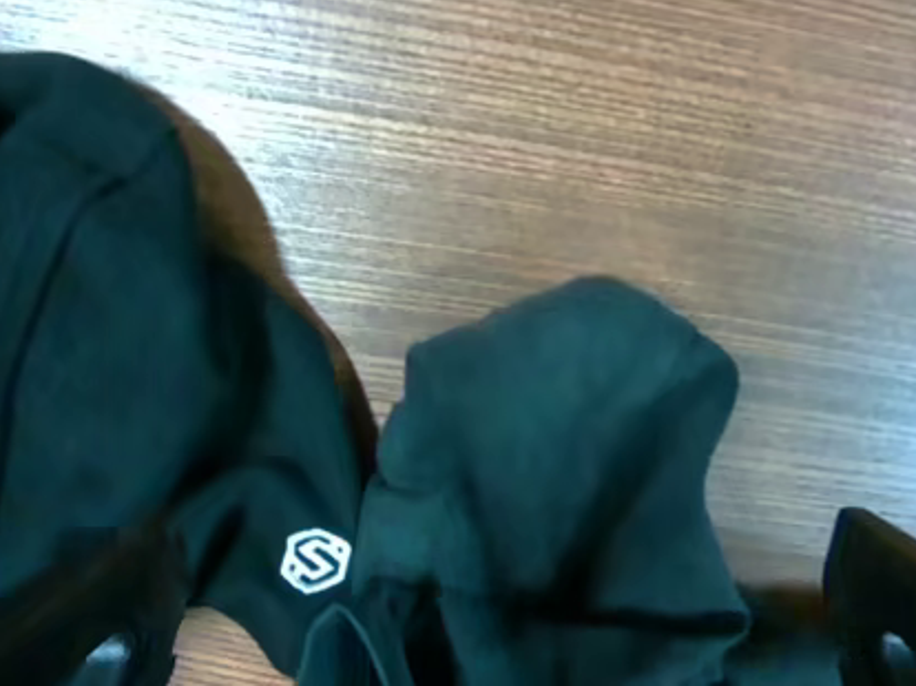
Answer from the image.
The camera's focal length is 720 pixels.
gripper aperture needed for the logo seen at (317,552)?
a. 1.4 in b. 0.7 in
b
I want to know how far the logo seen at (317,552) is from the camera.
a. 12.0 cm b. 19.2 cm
b
